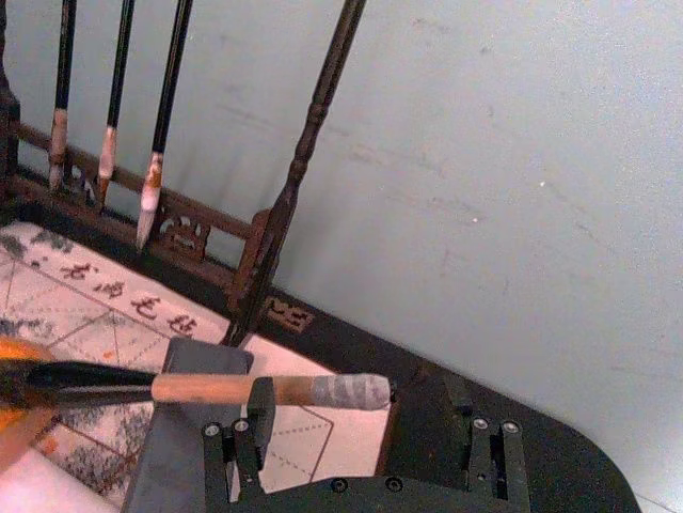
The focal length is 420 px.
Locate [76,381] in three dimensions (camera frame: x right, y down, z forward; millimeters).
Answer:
(-138, 65, 219)

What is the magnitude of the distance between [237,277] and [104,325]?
0.366ft

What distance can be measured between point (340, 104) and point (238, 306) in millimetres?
203

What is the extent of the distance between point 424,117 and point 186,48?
237mm

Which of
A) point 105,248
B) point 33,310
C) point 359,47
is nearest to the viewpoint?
point 33,310

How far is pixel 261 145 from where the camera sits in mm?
414

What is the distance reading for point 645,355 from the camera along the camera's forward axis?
38.6cm

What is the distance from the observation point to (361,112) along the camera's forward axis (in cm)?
37.9

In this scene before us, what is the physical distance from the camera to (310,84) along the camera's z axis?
1.250ft

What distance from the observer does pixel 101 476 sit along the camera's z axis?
0.753 feet

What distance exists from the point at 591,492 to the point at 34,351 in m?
0.434

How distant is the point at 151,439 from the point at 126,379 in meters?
0.037

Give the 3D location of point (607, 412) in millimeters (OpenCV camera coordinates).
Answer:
(265, 153, 411)

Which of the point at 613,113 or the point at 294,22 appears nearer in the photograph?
the point at 613,113

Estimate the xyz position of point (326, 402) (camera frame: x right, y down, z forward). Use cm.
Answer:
(-0.5, 6.2, 17.8)

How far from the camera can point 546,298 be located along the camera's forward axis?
392 mm

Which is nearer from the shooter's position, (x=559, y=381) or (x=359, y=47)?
(x=359, y=47)

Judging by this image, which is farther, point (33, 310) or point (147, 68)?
point (147, 68)

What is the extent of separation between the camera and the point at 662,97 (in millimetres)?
318

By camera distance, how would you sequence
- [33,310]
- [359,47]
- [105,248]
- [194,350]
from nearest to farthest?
[194,350] → [33,310] → [359,47] → [105,248]

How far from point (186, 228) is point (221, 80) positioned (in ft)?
0.538

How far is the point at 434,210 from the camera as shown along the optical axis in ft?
1.280

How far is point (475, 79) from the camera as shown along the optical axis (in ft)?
1.138
